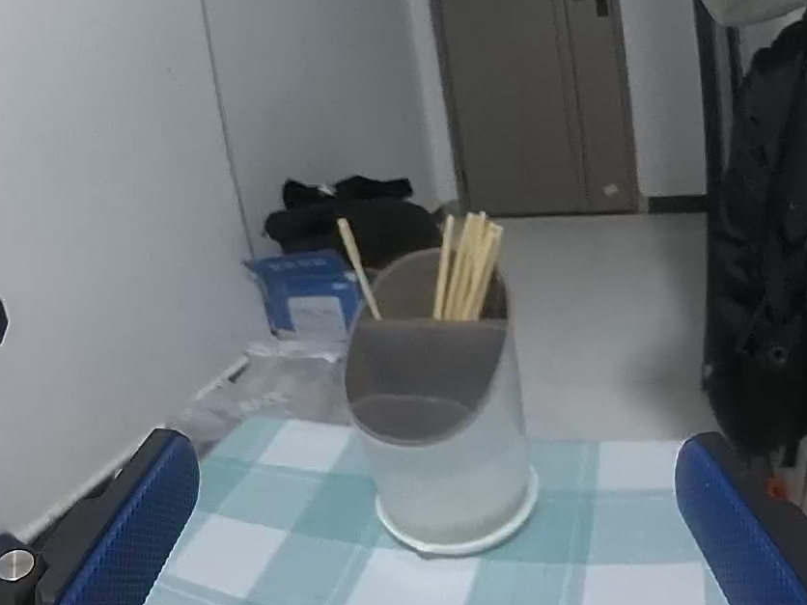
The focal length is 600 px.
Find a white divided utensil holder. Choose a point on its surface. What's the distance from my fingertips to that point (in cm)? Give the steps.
Where the fingertips would meet: at (446, 430), depth: about 12.9 cm
White divided utensil holder: at (431, 391), depth: about 37.3 cm
Ahead = object depth - fingertip depth = 37.3 - 12.9 = 24.4 cm
Right of the fingertips: about -0.7 cm
Down from the fingertips: about 4.3 cm
Distance = sqrt(ahead^2 + right^2 + down^2) = sqrt(24.4^2 + (-0.7)^2 + 4.3^2) = 24.8 cm
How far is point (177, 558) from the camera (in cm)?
37.3
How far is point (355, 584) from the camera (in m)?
0.346
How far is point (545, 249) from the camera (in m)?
2.221
